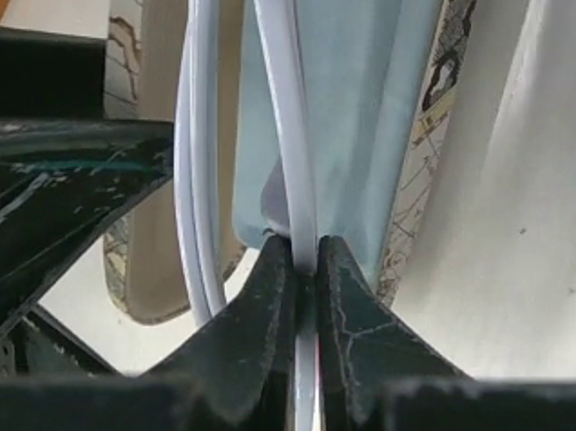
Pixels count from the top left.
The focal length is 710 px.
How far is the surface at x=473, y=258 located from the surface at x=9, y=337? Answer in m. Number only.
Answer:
0.333
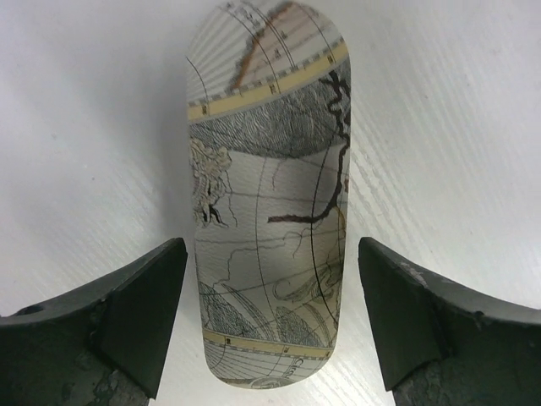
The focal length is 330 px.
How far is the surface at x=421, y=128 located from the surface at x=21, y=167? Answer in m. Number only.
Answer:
0.178
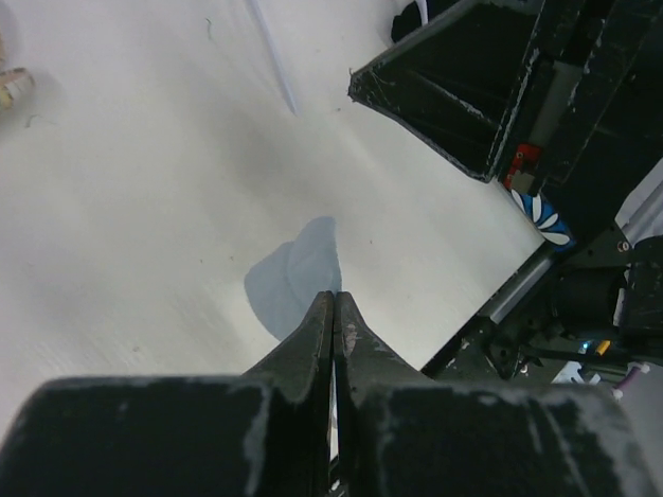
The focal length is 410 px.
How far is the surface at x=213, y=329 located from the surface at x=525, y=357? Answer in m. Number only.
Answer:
0.262
